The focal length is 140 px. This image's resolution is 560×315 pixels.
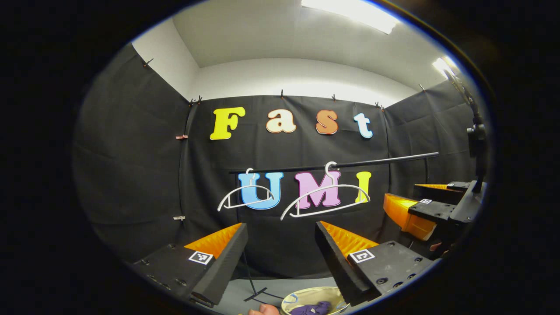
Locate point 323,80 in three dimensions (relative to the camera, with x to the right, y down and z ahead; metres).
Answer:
(0.567, -1.204, 1.507)

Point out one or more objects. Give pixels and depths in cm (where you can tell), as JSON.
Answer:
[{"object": "laundry hamper", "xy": [306, 293]}, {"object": "rail", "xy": [350, 165], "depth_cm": 44.0}]

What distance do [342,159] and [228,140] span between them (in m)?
0.92

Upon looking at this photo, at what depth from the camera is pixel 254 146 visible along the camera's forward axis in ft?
3.38

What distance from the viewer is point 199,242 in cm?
9.1

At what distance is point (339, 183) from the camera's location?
1.00 metres

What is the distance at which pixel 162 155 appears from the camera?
72.5cm

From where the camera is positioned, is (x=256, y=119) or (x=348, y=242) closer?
(x=348, y=242)

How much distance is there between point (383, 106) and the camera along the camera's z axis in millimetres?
1265

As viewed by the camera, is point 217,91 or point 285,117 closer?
point 285,117

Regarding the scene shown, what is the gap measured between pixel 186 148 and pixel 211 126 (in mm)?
297

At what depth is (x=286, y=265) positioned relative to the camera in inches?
33.06

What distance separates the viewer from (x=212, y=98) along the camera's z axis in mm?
1104

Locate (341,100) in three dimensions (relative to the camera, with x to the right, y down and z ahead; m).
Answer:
(0.608, -0.682, 1.188)

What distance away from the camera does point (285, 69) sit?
5.217 ft

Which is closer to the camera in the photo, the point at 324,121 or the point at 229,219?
the point at 229,219

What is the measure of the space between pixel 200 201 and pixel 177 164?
0.37 meters

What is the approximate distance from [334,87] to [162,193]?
7.068 ft
